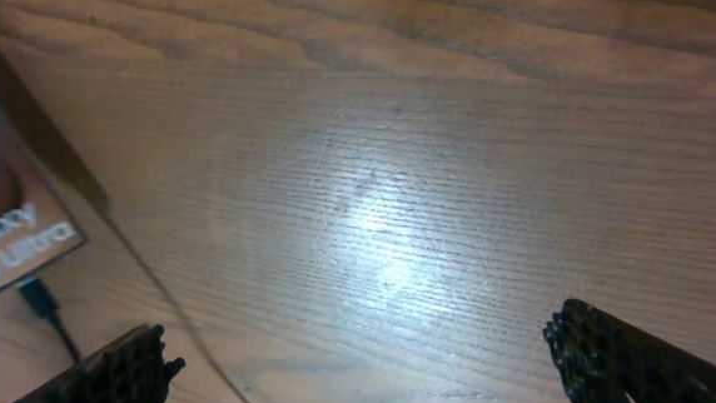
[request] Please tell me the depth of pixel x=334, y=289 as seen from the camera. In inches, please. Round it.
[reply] 10
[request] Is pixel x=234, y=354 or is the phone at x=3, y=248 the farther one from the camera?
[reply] pixel x=234, y=354
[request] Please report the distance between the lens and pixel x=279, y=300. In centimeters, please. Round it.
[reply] 26
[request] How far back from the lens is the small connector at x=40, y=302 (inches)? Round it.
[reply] 12
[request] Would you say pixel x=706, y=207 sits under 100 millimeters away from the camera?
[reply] no
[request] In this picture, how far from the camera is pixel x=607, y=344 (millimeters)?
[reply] 79
